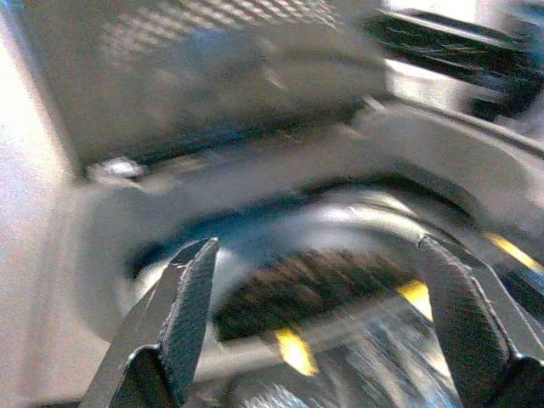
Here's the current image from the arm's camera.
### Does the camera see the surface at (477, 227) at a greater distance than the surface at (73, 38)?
Yep

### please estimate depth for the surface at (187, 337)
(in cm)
8.1cm

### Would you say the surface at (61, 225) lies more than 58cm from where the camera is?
Nope

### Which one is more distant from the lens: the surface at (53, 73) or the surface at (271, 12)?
The surface at (271, 12)

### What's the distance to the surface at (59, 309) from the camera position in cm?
22.5cm

